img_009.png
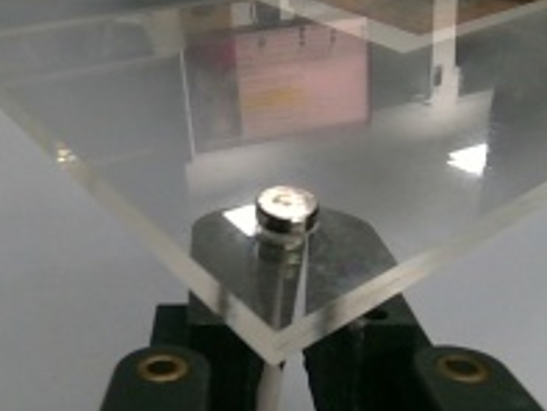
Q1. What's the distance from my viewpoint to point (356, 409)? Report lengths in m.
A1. ~0.078 meters

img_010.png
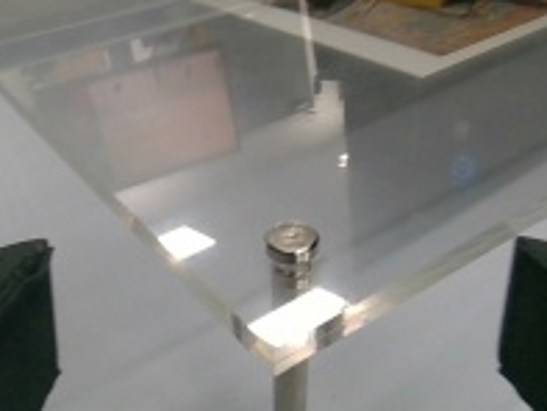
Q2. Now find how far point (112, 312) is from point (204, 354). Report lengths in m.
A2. ~0.027 meters

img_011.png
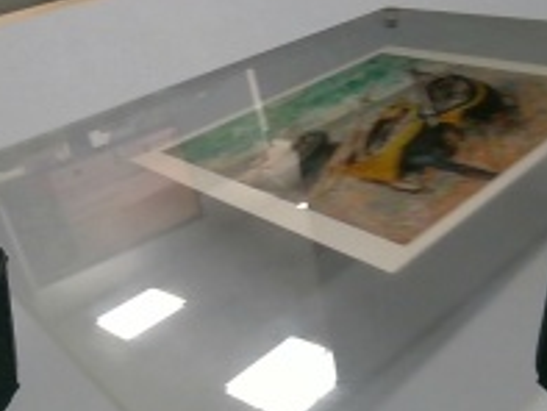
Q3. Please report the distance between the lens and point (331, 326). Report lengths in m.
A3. ~0.222 meters

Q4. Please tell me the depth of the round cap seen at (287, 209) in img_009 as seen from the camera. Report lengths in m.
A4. ~0.077 meters

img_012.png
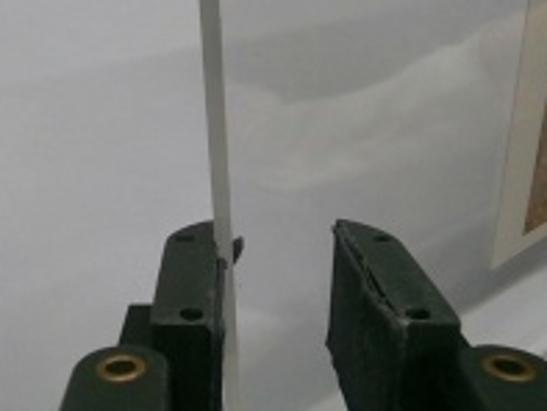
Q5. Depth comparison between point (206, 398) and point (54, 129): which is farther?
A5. Point (54, 129)

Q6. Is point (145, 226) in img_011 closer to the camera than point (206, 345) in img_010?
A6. No

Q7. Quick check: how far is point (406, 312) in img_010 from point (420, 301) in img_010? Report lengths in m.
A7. ~0.006 meters

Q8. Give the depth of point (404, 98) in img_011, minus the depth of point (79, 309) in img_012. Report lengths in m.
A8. 0.103 meters

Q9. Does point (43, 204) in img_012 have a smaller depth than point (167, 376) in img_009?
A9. No

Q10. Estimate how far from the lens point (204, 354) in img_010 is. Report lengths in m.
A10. ~0.150 meters

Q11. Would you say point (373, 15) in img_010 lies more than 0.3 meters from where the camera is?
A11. No

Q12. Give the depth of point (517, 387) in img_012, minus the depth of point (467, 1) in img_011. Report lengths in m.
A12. -0.404 meters

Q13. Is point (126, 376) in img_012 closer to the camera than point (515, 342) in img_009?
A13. Yes

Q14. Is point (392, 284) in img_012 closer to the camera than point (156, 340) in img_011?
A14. Yes

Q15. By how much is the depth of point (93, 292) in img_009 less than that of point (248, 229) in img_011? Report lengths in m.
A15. 0.118 meters

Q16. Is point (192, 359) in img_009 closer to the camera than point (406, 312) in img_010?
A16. Yes

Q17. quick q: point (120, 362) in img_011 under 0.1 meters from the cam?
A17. No

